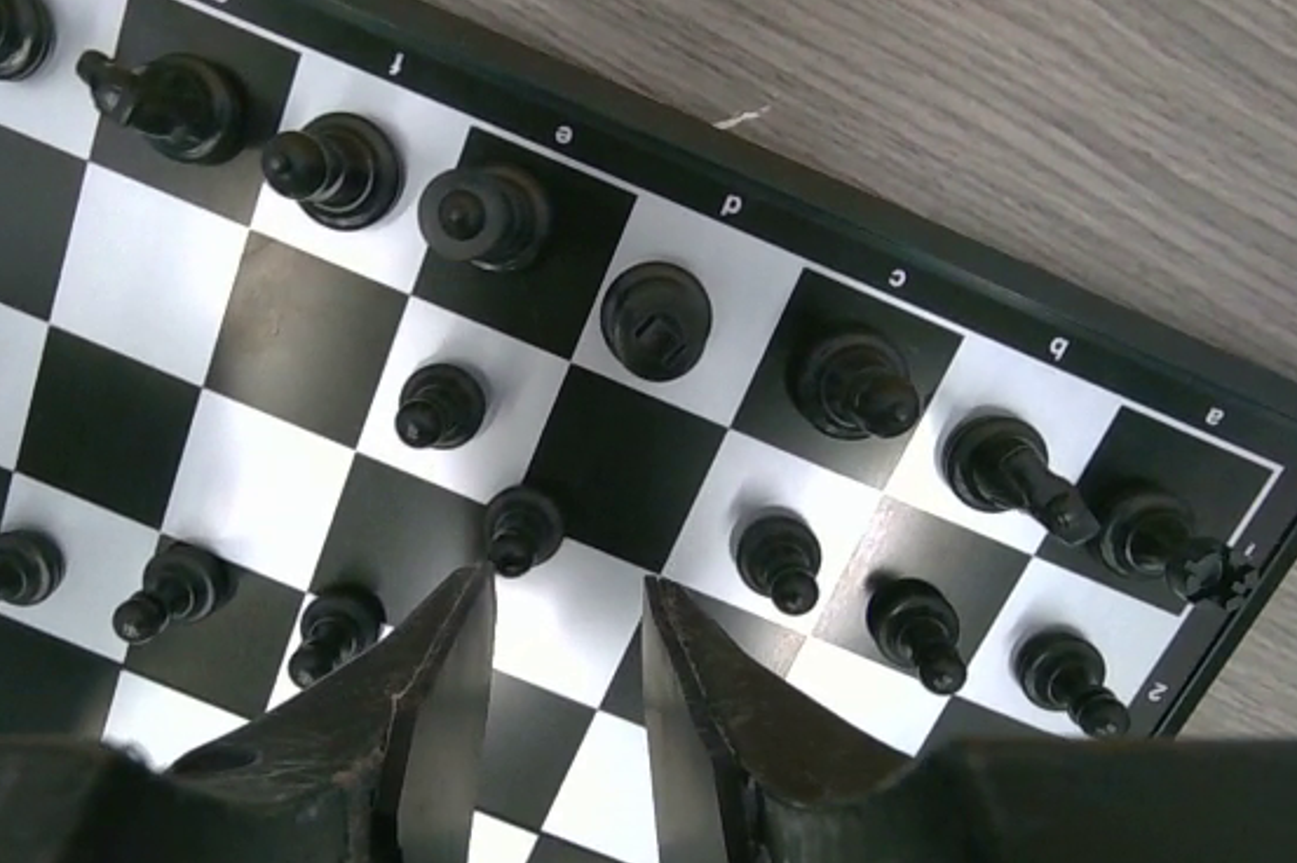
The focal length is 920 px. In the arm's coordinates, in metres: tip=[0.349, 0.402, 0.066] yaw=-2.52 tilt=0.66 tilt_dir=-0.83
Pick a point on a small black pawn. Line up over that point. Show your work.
Small black pawn: at (913, 622)
Spot straight below the gripper: (578, 550)
Error right in the picture ≈ 0.063 m
Error up in the picture ≈ -0.010 m
Picture right, in the arm's axes = (cos(yaw), sin(yaw)) = (cos(-2.52), sin(-2.52)) = (-0.813, -0.582)
Picture up, in the arm's axes = (-sin(yaw), cos(yaw)) = (0.582, -0.813)
Move = error right * picture right + error up * picture up = 0.063 * (-0.813, -0.582) + (-0.010) * (0.582, -0.813) = (-0.057, -0.029) m
New position = tip + move = (0.349, 0.402) + (-0.057, -0.029) = (0.292, 0.373) m
Distance to move = sqrt((-0.057)^2 + (-0.029)^2) = 0.064 m
Lined up to begin with (within 0.02 m)? 0.064 >= 0.02, so no
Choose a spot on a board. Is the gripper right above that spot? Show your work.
Board: at (99, 345)
Spot straight below the gripper: (578, 550)
Error right in the picture ≈ -0.090 m
Error up in the picture ≈ 0.037 m
Picture right, in the arm's axes = (cos(yaw), sin(yaw)) = (cos(-2.52), sin(-2.52)) = (-0.813, -0.582)
Picture up, in the arm's axes = (-sin(yaw), cos(yaw)) = (0.582, -0.813)
Move = error right * picture right + error up * picture up = -0.090 * (-0.813, -0.582) + 0.037 * (0.582, -0.813) = (0.095, 0.022) m
New position = tip + move = (0.349, 0.402) + (0.095, 0.022) = (0.444, 0.424) m
Distance to move = sqrt(0.095^2 + 0.022^2) = 0.098 m
Lined up (within 0.02 m)? 0.098 >= 0.02, so no
